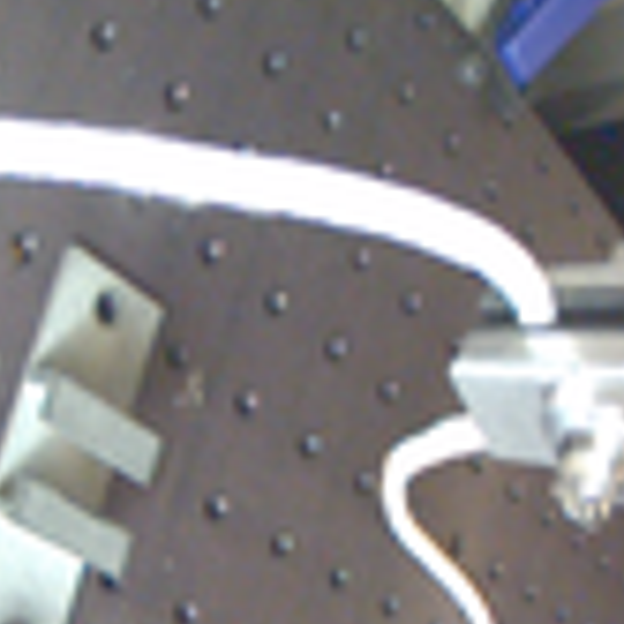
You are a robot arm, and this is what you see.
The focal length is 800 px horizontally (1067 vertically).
The distance from the camera to pixel (357, 484) minus the distance to pixel (124, 26) comes out to 4.9cm.
The estimated distance from pixel (507, 605) to pixel (357, 484) is 8.5cm.
From the viewpoint of this photo, pixel (296, 409) is 24.2cm away.
From where the picture was taken, pixel (274, 394) is about 23.7cm away.
Pixel (184, 244) lies at roughly 22.1cm from the camera.
